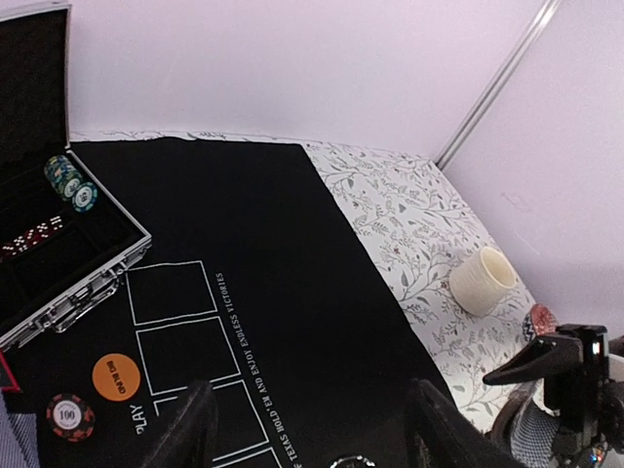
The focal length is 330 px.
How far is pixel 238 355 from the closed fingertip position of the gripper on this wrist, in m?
0.264

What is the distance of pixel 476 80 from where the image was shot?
0.734m

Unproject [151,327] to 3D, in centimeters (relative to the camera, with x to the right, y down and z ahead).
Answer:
(-16.5, 10.2, 31.2)

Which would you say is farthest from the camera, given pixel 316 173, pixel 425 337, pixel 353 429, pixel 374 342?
pixel 316 173

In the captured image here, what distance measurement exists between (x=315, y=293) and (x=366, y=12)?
0.482m

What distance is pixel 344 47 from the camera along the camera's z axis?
0.542 metres

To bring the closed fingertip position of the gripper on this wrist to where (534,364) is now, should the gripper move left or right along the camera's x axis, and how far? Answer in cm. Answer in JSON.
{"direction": "right", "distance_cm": 16.3}

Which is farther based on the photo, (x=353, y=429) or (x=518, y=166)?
(x=518, y=166)

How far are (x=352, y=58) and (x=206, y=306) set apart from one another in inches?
19.75

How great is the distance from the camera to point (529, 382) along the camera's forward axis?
0.603ft

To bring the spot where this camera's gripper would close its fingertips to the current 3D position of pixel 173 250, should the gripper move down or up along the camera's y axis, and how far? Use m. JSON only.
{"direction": "up", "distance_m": 0.027}

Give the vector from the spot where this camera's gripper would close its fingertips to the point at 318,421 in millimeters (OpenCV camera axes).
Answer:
(9, 152, 219)

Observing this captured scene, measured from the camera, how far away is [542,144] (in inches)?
26.32

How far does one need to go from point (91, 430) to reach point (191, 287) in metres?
0.197

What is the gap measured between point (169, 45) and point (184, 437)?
51.0 cm

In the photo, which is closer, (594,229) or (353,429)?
(353,429)

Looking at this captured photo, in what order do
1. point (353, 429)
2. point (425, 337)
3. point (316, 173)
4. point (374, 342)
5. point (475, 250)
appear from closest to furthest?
point (353, 429) < point (374, 342) < point (425, 337) < point (316, 173) < point (475, 250)

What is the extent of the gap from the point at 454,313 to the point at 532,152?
497mm

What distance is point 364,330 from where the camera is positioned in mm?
419

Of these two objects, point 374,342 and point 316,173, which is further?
point 316,173

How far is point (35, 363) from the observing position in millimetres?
227

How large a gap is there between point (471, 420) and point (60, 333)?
0.520 metres

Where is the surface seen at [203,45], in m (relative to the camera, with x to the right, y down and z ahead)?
(-0.163, -0.284, 0.442)

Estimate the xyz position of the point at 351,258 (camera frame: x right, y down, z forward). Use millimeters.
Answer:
(64, 44, 500)

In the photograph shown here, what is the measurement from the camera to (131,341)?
0.292 metres

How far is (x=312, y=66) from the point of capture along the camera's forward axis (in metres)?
0.553

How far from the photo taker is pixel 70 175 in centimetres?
33.6
